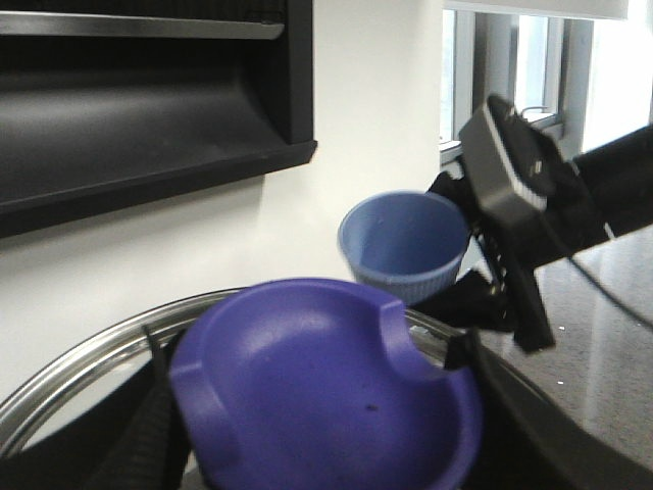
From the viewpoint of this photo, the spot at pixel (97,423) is 3.1 inches away.
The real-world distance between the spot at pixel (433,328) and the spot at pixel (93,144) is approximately 11.4 inches.
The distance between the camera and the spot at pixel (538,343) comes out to 11.8 inches.
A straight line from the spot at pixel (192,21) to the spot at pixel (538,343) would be 13.0 inches long.
